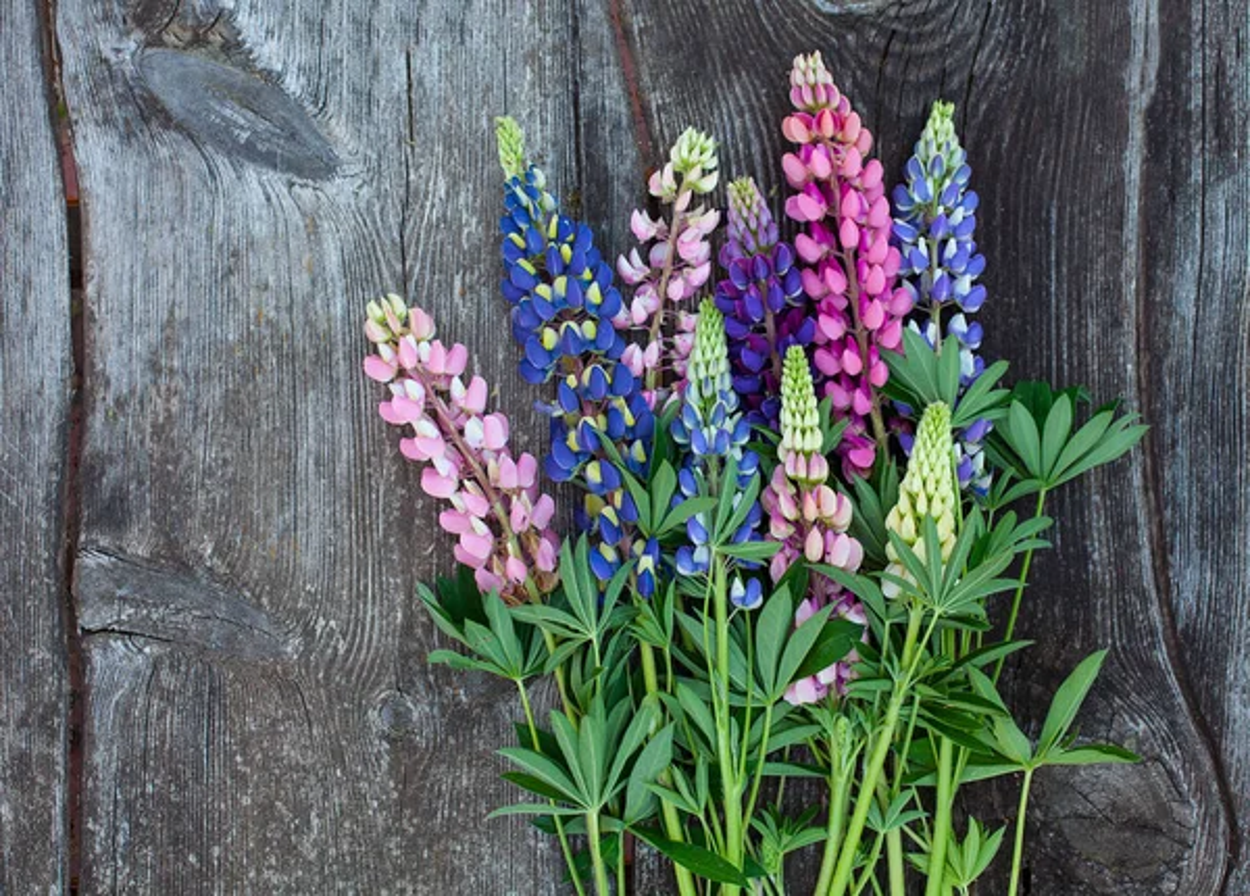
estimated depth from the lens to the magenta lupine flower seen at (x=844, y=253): 935 millimetres
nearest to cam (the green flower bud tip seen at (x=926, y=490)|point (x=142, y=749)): the green flower bud tip seen at (x=926, y=490)
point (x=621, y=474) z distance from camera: 903 millimetres
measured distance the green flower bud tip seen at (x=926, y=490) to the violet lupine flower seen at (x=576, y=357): 182 millimetres
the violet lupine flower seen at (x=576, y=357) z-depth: 929 millimetres
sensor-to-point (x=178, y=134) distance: 1017 millimetres
